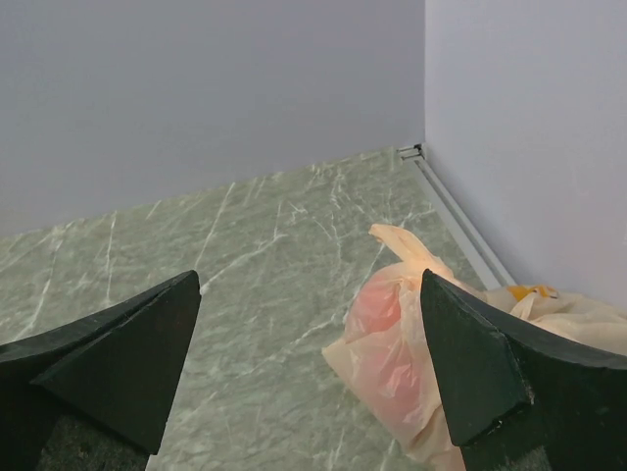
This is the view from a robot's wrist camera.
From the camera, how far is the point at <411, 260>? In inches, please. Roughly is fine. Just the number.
15
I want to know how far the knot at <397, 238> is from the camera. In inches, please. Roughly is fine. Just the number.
16
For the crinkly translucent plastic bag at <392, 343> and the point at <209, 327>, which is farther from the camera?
point at <209, 327>
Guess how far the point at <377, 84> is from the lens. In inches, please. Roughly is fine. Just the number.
27
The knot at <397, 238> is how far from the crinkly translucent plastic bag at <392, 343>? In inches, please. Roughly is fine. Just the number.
5
